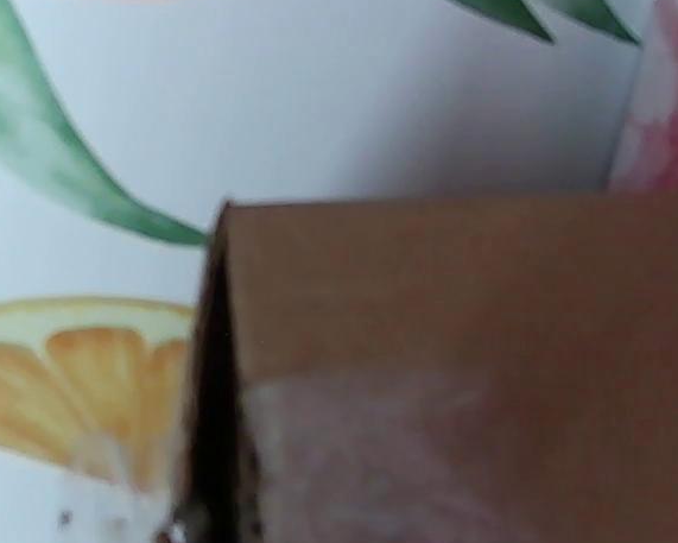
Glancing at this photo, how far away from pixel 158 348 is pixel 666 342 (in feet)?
0.795

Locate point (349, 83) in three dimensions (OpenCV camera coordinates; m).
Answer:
(0.005, -0.077, 0.319)

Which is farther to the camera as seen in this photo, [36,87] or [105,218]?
[105,218]

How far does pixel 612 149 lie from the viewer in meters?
0.355

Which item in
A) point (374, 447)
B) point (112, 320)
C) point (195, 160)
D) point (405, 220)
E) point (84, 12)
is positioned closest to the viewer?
point (374, 447)

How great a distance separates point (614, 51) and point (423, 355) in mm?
209

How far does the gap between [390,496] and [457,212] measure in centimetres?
7.8

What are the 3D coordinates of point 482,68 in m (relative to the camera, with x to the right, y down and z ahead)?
(0.062, -0.085, 0.324)

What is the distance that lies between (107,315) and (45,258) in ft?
0.133

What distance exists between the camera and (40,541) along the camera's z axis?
1.412ft

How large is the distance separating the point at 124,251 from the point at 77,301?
3.5 centimetres

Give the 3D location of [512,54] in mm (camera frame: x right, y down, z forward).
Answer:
(75, -92, 323)

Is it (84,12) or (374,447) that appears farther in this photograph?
(84,12)

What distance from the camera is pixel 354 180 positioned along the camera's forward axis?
13.46 inches

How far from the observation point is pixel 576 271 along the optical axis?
0.210 meters

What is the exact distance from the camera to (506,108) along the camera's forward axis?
33.6 cm

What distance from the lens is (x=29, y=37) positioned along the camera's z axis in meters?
0.283

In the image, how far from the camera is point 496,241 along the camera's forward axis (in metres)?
0.208

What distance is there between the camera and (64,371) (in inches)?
14.52

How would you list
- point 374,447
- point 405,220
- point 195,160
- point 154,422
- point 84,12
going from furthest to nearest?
point 154,422 > point 195,160 > point 84,12 > point 405,220 > point 374,447

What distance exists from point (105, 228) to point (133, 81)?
0.224ft

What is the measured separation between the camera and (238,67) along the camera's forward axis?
0.307m

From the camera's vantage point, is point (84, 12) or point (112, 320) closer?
point (84, 12)
